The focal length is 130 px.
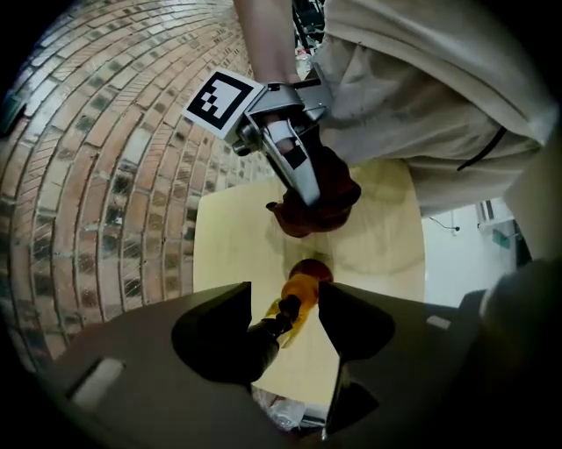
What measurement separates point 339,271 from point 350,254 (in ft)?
0.123

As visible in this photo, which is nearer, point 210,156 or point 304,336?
point 304,336

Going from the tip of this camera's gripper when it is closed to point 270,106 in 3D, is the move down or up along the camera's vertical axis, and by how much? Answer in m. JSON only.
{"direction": "up", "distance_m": 0.157}

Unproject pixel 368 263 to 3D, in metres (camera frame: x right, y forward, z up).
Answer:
(0.154, 0.209, -0.078)

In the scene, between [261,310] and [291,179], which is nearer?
[291,179]

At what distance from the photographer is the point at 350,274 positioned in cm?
21.8

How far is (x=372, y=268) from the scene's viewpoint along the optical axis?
0.671 feet

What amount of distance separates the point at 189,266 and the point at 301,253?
15.17 inches

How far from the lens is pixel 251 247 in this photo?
1.017 feet

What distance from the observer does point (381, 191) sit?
0.221 m

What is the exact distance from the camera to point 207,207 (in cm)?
40.8

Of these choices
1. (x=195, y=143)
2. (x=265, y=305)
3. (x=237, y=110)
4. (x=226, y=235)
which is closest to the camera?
(x=237, y=110)

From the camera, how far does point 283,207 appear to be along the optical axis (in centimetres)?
17.8

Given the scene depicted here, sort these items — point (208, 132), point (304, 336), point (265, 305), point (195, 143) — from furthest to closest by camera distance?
point (208, 132)
point (195, 143)
point (265, 305)
point (304, 336)

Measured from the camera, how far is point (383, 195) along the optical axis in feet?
0.717

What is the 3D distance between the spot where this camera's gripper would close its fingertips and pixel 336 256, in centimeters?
15.6

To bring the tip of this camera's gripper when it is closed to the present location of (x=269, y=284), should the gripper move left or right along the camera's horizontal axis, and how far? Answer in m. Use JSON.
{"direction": "left", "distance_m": 0.038}

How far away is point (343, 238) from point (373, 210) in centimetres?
7.9

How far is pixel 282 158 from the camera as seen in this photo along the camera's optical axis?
12.7 centimetres

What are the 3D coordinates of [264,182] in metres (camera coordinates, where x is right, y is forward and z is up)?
(-0.046, 0.331, 0.097)

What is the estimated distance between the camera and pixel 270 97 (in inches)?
3.77

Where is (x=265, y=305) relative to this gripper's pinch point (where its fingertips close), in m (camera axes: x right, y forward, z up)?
(-0.047, 0.159, -0.140)

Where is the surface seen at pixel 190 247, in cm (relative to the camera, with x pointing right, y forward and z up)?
(-31.6, 39.9, -9.4)

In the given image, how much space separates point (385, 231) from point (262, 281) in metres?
0.272

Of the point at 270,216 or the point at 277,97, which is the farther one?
the point at 270,216

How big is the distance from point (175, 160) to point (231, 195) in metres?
0.257

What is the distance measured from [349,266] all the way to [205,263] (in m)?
0.397
